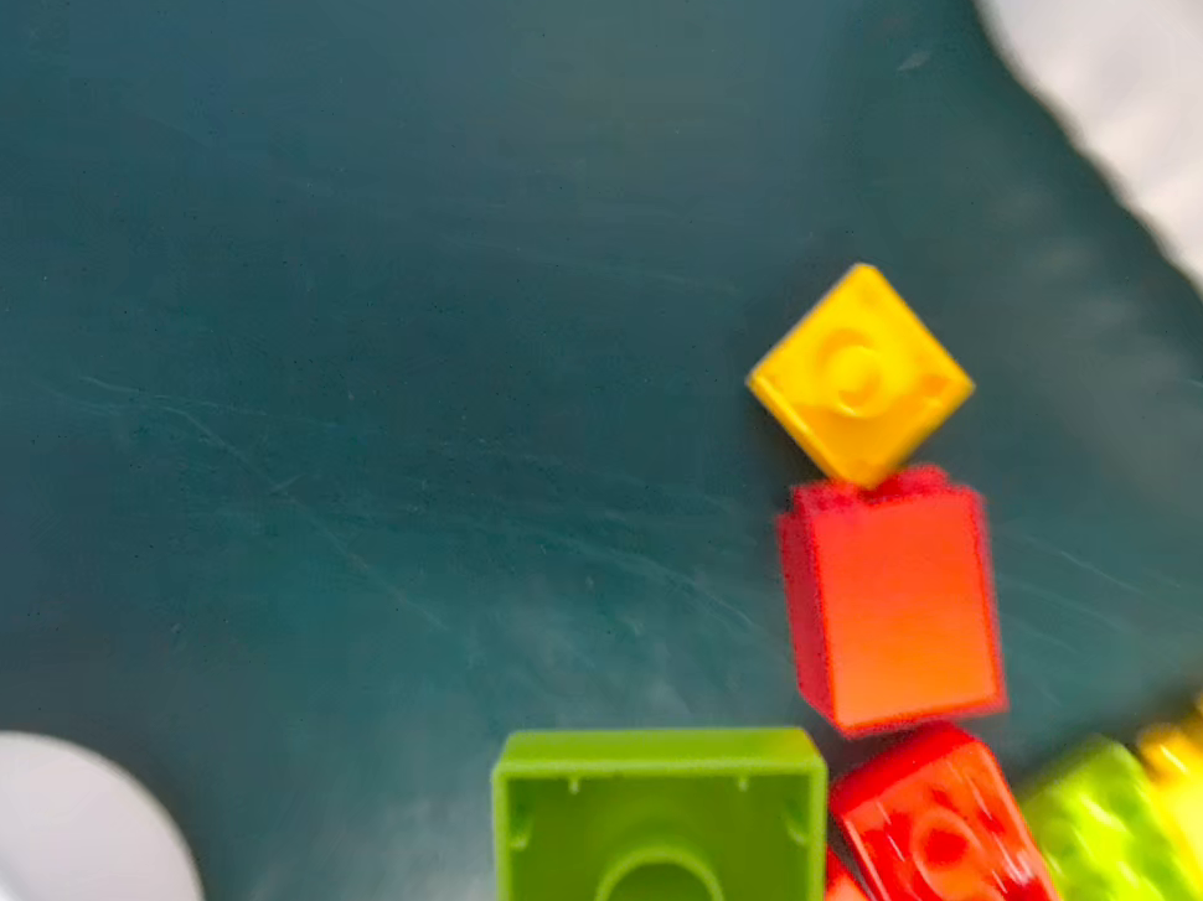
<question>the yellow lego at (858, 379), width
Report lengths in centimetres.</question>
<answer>It measures about 3.4cm.</answer>
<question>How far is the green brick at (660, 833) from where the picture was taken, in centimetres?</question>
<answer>Depth: 7.5cm.</answer>
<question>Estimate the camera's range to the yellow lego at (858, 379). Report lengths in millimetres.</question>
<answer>It's about 174mm away.</answer>
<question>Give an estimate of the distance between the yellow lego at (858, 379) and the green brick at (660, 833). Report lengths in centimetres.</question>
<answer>Around 12.0cm.</answer>
